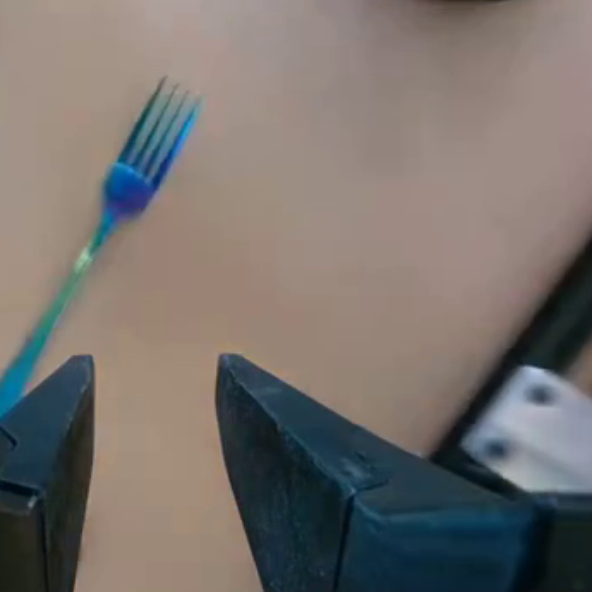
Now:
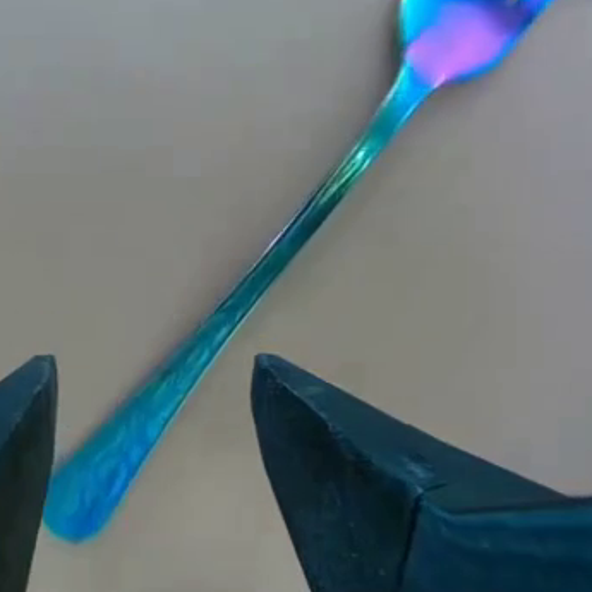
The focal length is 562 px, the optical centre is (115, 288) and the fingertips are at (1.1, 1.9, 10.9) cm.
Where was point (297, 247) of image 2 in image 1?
[66, 299]
